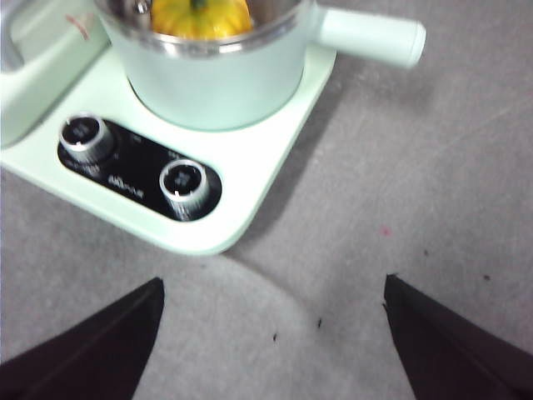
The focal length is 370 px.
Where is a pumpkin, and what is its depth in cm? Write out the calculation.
Location: (206, 20)
Edges: (151, 20), (251, 20)
Size in pixels = 251 − 151 = 100 px
Physical size ≈ 7.6 cm
Depth = focal length × physical size / size in pixels = 370 × 7.6 / 100 = 28.1 cm
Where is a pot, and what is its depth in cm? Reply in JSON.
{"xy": [225, 83], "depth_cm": 25.5}
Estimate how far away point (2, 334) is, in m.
0.288
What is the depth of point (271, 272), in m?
0.315
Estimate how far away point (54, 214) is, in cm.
32.8
